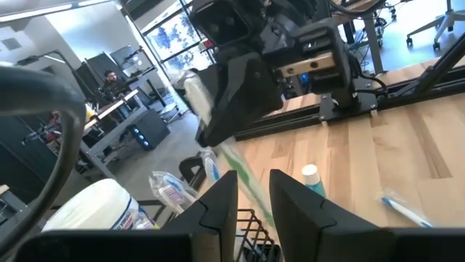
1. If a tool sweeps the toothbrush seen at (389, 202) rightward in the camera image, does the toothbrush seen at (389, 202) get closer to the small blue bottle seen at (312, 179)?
no
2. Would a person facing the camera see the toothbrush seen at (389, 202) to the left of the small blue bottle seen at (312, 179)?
yes
